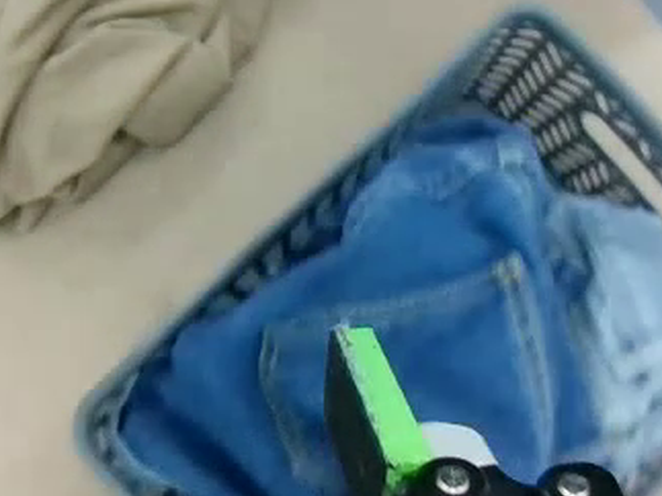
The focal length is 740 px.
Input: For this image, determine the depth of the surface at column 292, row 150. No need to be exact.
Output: ~45cm
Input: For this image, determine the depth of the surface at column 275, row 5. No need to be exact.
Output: ~46cm
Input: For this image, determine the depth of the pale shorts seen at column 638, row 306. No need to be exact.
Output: ~36cm
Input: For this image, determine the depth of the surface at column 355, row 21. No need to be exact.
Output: ~46cm
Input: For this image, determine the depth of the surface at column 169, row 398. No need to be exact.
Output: ~31cm
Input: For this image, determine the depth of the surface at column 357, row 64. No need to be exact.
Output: ~46cm
